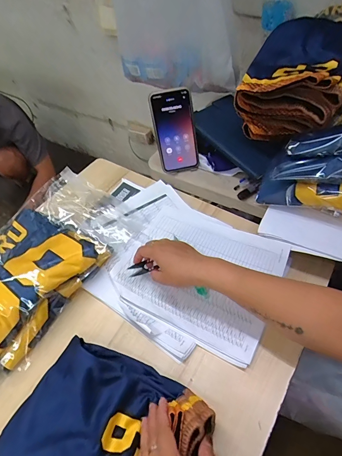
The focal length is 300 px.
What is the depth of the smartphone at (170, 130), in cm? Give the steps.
Edge pixels: (169, 90), (183, 171)
Physical span across the view ≈ 17.0 cm
Apparent span = √((183 − 169)² + (171 − 90)²) = 82 px
Distance = focal length × physical span ÷ apparent span = 300 × 17.0 ÷ 82 = 62.2 cm
